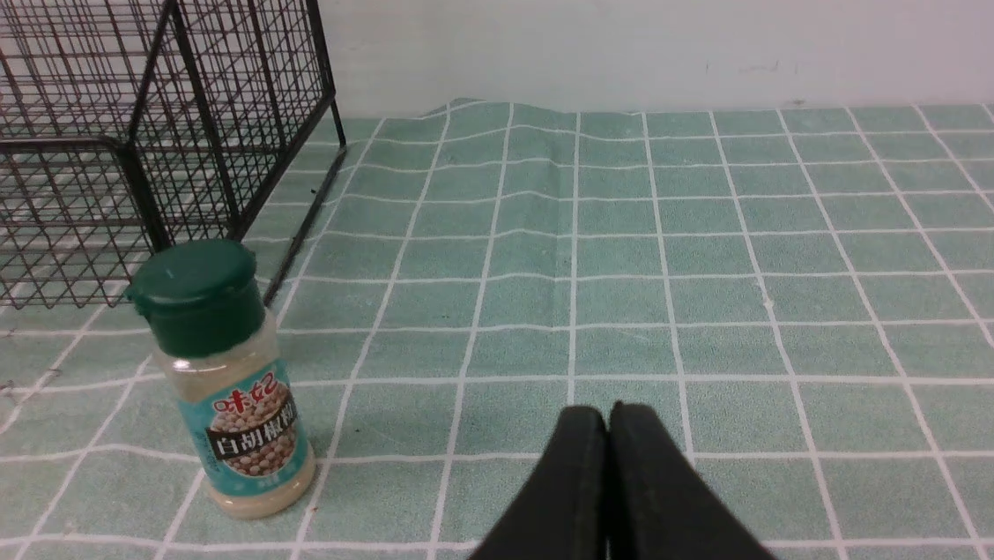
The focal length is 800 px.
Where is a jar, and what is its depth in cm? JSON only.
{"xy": [228, 376], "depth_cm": 26.6}
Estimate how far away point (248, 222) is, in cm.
39.3
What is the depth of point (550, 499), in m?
0.087
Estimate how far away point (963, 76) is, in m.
0.586
